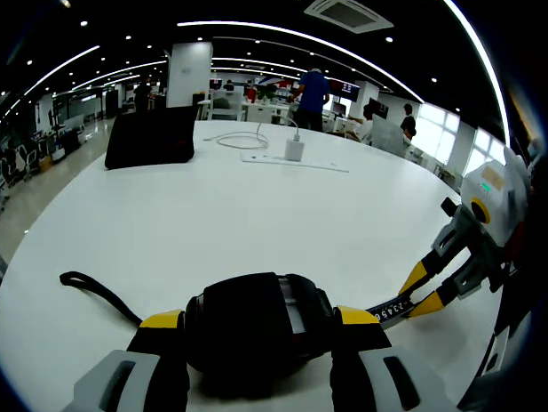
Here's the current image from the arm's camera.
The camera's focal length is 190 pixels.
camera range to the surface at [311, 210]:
29.5 cm
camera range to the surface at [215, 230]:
22.2 cm
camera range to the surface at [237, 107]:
263.6 cm
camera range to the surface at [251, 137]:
63.2 cm
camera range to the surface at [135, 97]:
382.8 cm
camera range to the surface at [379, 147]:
128.0 cm
